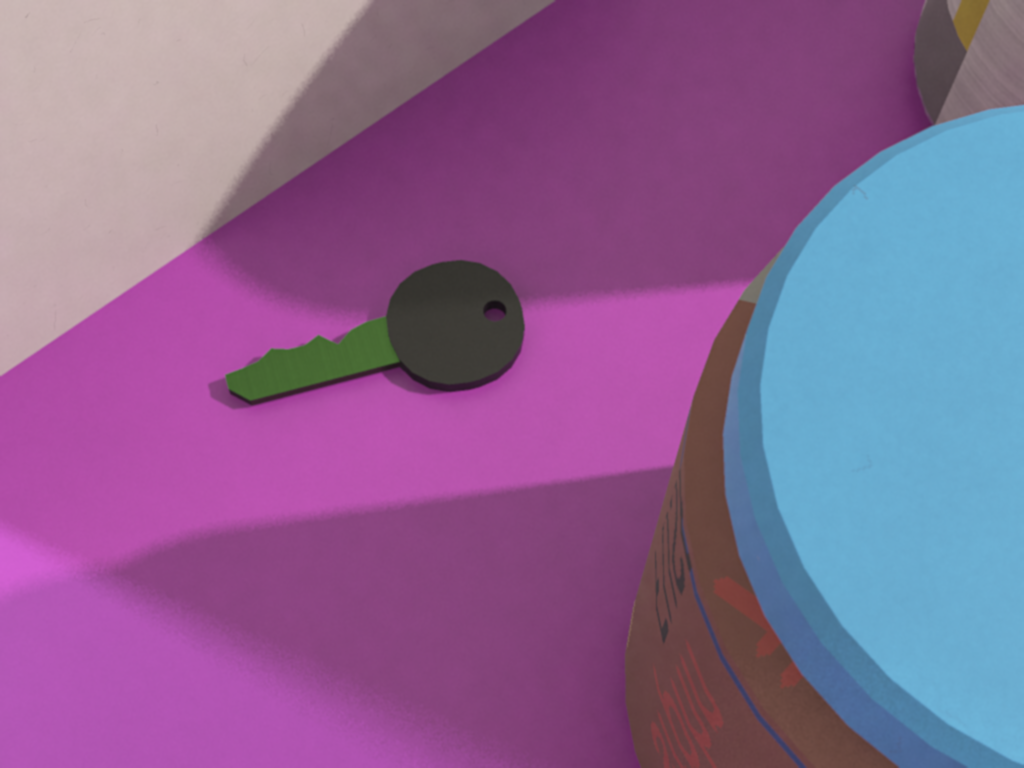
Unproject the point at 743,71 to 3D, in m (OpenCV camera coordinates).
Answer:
(0.042, -0.057, 0.317)

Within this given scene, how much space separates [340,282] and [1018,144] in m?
0.14

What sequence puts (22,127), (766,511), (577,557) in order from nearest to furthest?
(766,511), (22,127), (577,557)

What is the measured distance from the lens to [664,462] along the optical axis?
28.5 cm

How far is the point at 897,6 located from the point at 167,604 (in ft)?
0.56

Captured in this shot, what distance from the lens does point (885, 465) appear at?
0.557 ft

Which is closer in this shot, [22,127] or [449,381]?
[22,127]

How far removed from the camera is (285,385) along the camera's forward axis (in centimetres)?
28.6

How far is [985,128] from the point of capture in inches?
7.33

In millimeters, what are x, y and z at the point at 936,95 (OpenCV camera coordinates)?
(74, -50, 303)

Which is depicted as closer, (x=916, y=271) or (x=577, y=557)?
(x=916, y=271)

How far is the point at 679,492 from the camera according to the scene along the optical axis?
19.5 centimetres

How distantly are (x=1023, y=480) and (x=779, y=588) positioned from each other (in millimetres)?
26

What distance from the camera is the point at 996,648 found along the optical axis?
162 mm

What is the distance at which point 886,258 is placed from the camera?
17.9 cm

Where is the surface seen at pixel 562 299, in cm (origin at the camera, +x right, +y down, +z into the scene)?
(0.9, -1.4, 29.7)

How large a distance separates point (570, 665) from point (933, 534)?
0.11m

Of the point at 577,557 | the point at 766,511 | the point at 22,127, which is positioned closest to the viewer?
the point at 766,511

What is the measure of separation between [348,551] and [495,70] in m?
0.10

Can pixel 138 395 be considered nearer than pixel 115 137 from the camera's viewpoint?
No

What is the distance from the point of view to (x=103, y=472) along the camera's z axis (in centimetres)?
28.2

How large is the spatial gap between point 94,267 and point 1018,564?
0.17 meters

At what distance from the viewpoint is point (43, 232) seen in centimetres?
26.6
